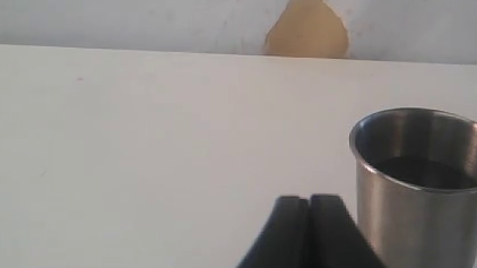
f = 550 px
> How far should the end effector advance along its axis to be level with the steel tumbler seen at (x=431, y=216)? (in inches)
The fingertips would draw even with the steel tumbler seen at (x=431, y=216) after a forward move of 5.5 inches.
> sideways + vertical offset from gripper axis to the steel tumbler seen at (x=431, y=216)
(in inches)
The sideways and vertical offset from the gripper's axis to the steel tumbler seen at (x=431, y=216) is 2.6 inches right and 3.6 inches down.
